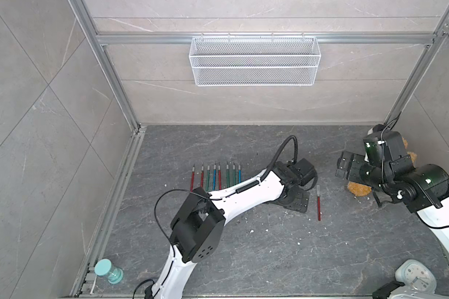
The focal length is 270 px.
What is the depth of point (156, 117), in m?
1.243
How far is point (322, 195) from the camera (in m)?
1.005
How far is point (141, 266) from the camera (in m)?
0.839
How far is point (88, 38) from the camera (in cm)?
91.1
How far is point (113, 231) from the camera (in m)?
0.923
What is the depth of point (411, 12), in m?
0.891
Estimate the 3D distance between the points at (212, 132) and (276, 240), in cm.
56.2
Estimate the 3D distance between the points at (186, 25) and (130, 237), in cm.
74.8
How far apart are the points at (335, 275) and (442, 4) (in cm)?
93.8
